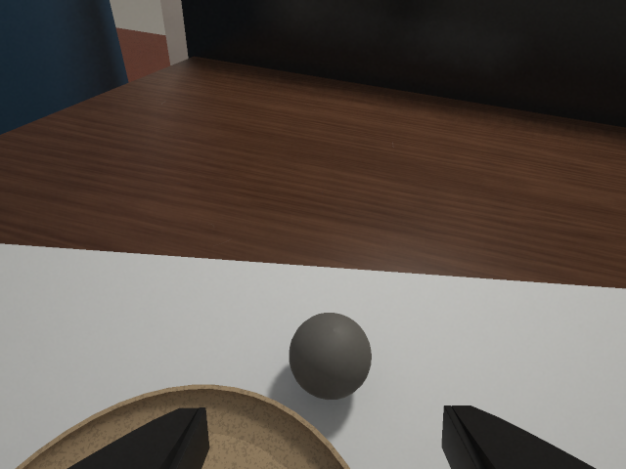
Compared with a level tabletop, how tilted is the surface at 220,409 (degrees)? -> 34
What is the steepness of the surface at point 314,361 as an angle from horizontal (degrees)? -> 48
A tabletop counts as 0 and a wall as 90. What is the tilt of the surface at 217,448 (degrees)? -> 0
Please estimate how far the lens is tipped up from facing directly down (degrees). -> 51
